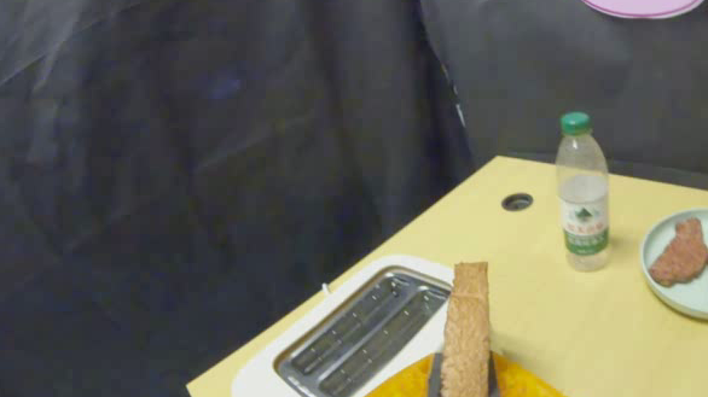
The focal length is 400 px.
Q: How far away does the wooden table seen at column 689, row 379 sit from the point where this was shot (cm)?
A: 23.4 cm.
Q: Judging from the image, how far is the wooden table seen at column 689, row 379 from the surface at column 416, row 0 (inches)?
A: 37.0 in.
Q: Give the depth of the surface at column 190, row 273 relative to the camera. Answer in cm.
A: 76.8 cm.
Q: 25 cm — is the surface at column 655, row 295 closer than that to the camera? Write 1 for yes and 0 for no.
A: 0
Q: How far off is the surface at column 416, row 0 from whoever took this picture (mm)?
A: 800 mm.
